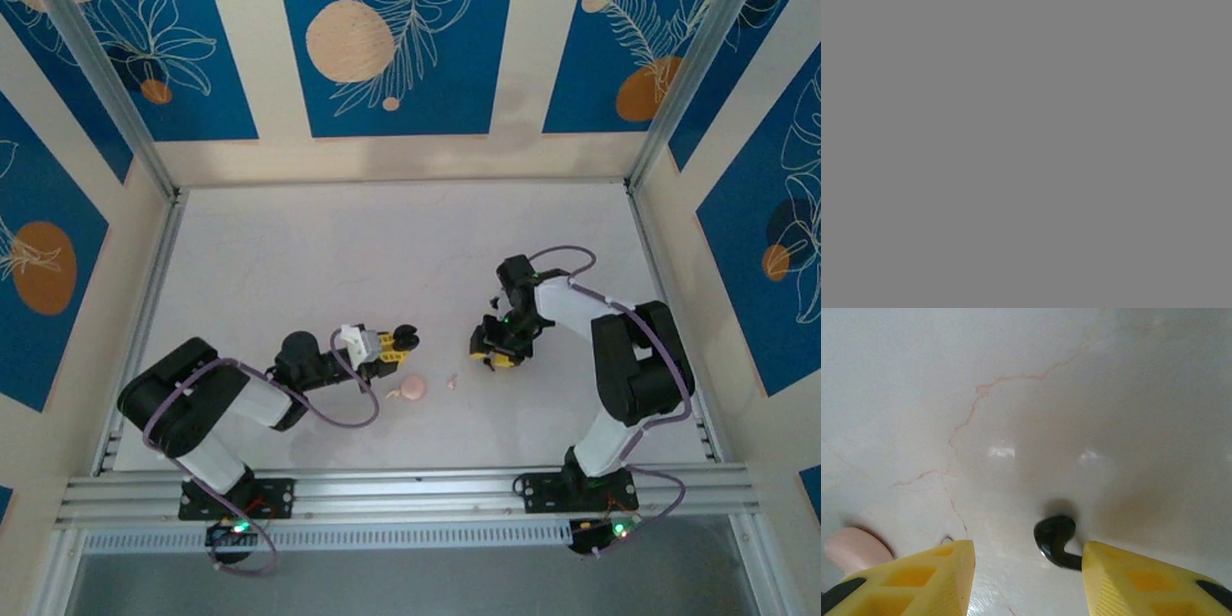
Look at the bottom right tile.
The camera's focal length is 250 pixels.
Prompt: Is the pale pink case near column 854, row 549 left or right of the robot hand?
Response: left

Prompt: What's the remaining forward stroke to the pale pink case near column 854, row 549? A rough figure will do.
Response: approximately 2 in

